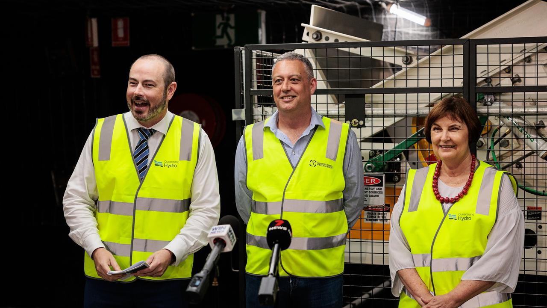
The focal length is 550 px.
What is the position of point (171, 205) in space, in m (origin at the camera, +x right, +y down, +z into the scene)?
(-0.46, 0.24, 2.50)

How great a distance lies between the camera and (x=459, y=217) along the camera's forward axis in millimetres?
2379

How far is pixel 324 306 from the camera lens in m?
2.47

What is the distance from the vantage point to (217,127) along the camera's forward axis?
20.8ft

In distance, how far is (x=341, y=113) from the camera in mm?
3178

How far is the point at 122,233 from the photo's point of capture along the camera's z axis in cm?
248

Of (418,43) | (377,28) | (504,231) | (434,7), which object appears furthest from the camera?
(434,7)

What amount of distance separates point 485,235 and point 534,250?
2.88 feet

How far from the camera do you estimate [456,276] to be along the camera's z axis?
2.38 meters

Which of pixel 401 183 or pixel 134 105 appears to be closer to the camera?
pixel 134 105

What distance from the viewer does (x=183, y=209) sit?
253 cm

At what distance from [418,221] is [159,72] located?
4.44ft

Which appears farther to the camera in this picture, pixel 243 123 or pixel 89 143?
pixel 243 123

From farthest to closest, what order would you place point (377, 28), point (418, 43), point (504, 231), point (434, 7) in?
point (434, 7), point (377, 28), point (418, 43), point (504, 231)

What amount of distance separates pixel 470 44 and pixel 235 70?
4.13ft

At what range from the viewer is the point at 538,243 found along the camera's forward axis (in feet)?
10.0

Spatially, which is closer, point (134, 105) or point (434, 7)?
point (134, 105)

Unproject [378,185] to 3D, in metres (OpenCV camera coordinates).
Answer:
(0.58, 0.17, 3.00)

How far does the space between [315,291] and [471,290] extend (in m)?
0.67

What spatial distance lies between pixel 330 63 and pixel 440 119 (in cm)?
111

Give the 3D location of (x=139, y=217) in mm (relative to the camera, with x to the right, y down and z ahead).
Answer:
(-604, 283, 2473)

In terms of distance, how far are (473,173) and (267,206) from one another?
0.93m

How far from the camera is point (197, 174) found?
2.56 m
